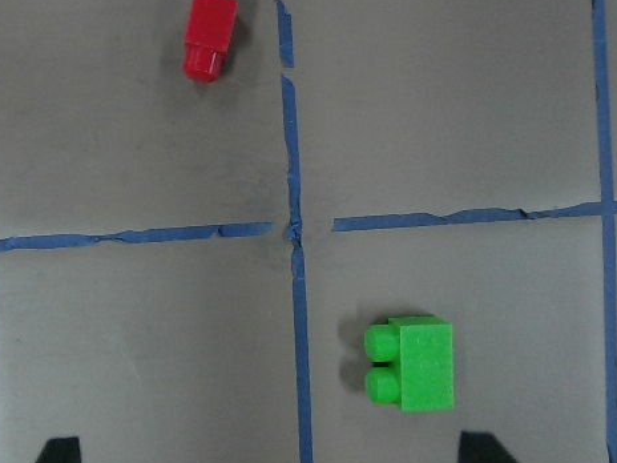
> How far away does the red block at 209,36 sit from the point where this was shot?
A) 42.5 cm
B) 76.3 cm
A)
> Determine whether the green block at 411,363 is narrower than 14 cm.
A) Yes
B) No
A)
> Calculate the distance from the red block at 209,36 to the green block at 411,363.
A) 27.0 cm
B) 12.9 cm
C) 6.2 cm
A)
